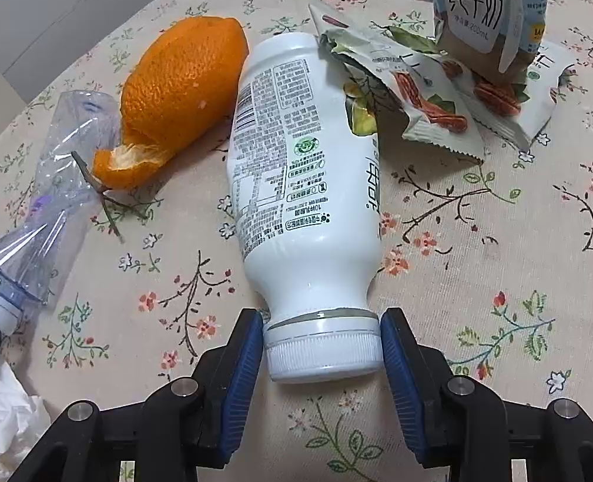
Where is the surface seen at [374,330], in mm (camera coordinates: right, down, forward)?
(24, 28, 108)

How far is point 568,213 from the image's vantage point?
13.2 centimetres

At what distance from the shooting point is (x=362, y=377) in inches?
5.01

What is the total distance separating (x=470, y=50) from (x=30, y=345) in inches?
11.93

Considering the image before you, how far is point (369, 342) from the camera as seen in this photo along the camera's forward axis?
104mm

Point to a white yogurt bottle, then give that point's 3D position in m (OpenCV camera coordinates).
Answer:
(303,190), at (0.002, -0.017, 0.124)

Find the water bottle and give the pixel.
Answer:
[50, 190]

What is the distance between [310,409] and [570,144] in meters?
0.181

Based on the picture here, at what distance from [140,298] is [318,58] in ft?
0.467

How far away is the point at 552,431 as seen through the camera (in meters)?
0.055

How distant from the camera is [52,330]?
170 mm

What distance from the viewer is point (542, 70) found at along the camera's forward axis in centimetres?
15.2

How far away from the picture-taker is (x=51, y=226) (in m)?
0.189

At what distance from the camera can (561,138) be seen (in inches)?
5.86

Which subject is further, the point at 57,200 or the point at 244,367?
the point at 57,200

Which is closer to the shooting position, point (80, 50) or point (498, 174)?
point (498, 174)

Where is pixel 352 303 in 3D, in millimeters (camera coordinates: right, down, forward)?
(17, 19, 109)

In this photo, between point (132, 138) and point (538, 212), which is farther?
point (132, 138)

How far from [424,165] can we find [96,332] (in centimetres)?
18.3
